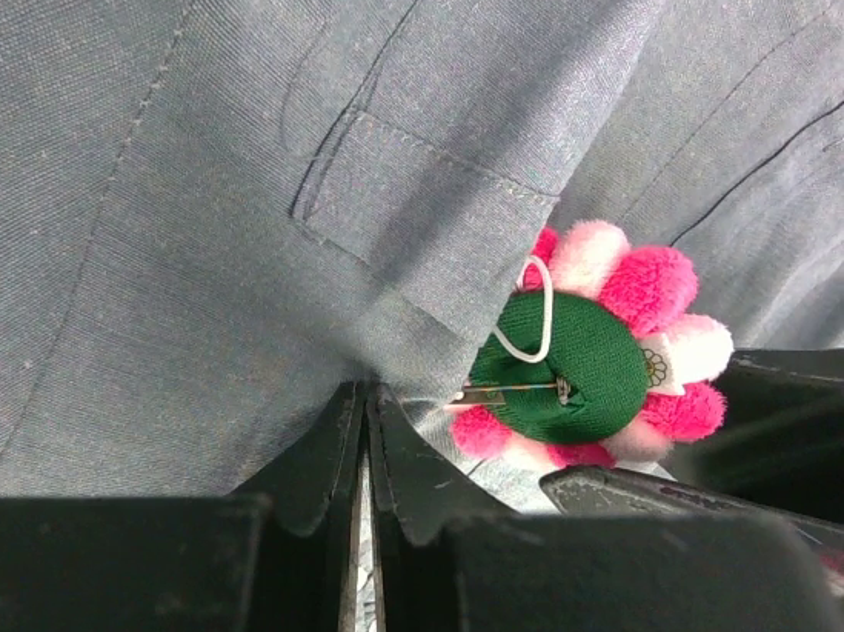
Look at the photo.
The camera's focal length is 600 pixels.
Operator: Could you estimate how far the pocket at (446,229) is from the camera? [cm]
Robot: about 11.8 centimeters
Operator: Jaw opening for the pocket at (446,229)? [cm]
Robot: about 2.8 centimeters
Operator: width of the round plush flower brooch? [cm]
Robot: about 5.2 centimeters
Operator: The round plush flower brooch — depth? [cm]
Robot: about 13.1 centimeters
